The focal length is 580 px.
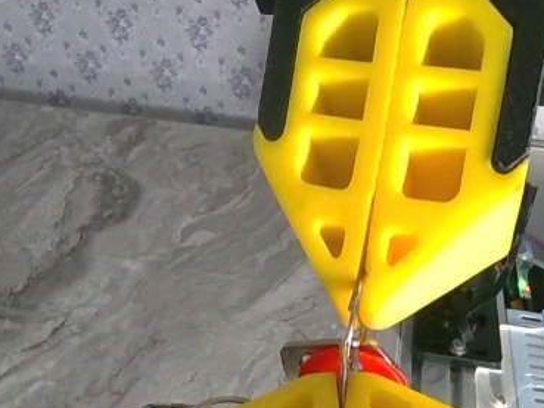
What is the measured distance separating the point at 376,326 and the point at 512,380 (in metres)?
0.38

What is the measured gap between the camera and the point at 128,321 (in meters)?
0.48

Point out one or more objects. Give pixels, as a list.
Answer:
- keyring [354,336]
- red-headed key [381,363]

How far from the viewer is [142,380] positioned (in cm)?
43.6

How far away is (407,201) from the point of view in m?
0.10

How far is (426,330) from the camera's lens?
1.509ft

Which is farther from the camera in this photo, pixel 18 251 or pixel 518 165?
pixel 18 251

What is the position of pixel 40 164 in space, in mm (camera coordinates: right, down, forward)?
(-264, -46, 691)

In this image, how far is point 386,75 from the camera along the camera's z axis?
102 millimetres

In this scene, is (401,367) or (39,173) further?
(39,173)

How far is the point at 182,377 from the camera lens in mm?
437

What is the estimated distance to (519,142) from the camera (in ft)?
0.30

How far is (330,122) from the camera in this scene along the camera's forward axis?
0.10 meters

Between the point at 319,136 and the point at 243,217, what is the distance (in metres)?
0.50

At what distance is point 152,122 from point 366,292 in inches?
28.02

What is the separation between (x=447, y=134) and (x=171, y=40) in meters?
0.76

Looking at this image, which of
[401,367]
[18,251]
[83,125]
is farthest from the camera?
[83,125]

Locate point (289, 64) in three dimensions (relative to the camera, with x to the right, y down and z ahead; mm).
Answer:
(3, -26, 109)
